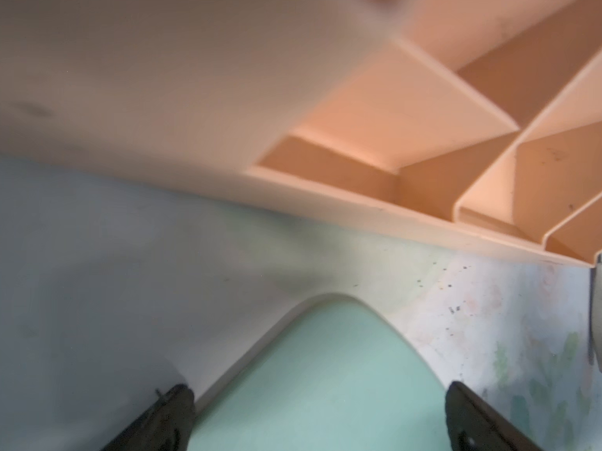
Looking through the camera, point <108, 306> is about 9 cm away.
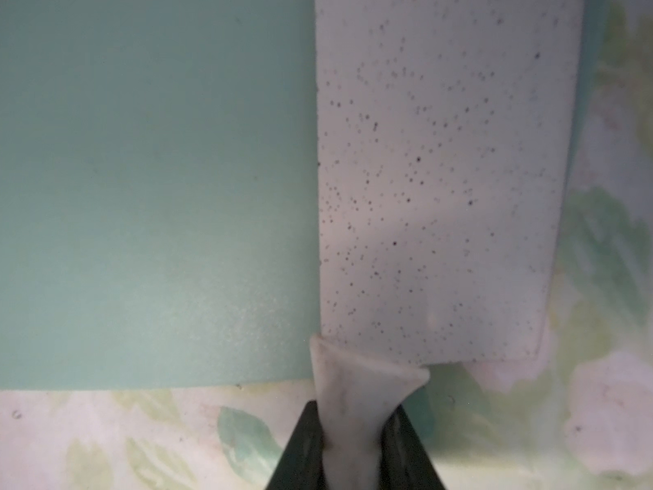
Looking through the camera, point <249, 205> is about 9 cm away.
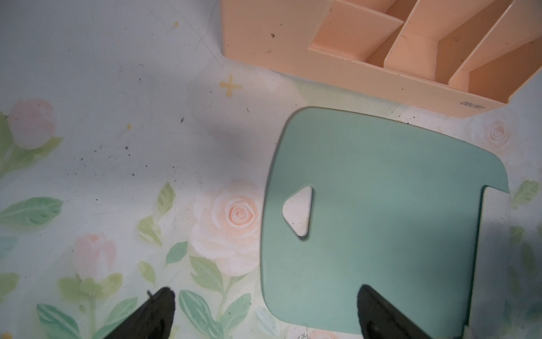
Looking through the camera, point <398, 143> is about 24 cm away.
